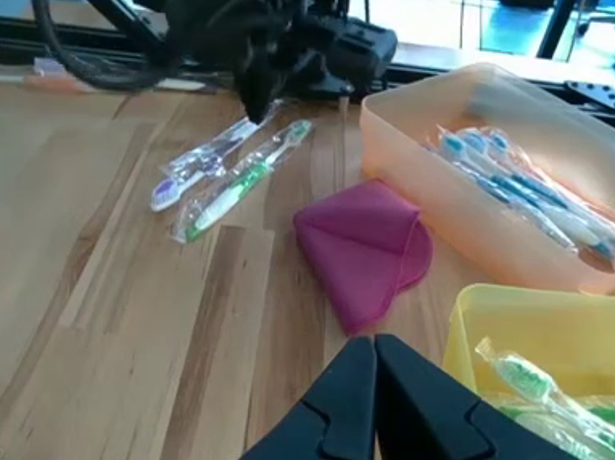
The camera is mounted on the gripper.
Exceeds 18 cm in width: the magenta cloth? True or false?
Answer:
False
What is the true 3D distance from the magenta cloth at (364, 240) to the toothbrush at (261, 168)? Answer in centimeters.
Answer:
13.3 cm
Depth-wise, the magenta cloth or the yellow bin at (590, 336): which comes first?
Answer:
The yellow bin
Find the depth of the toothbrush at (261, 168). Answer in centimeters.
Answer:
47.6 cm
